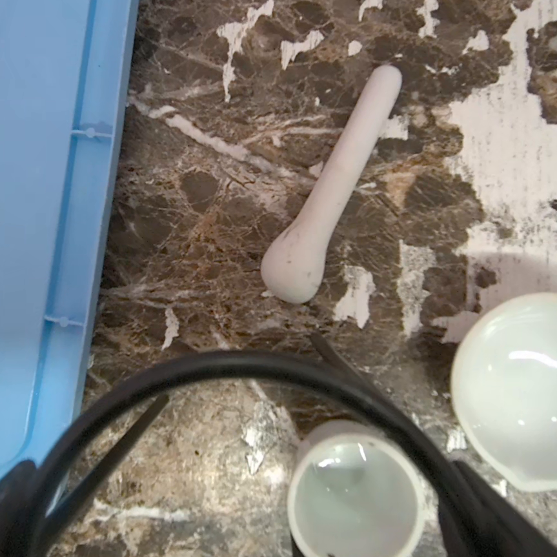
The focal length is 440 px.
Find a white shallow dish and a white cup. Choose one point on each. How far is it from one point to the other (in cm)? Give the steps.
White shallow dish: pixel (546, 374), depth ~ 16.0 cm
White cup: pixel (357, 487), depth ~ 15.9 cm
Gap across the image ~ 8.0 cm
Depth gap = 16.0 - 15.9 = 0.1 cm
Total distance = sqrt(gap across the image**2 + depth gap**2) = sqrt(8.0**2 + 0.1**2) = 8.0 cm
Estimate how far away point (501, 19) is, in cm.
18.2
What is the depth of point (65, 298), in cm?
18.6
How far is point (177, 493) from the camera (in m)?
0.186
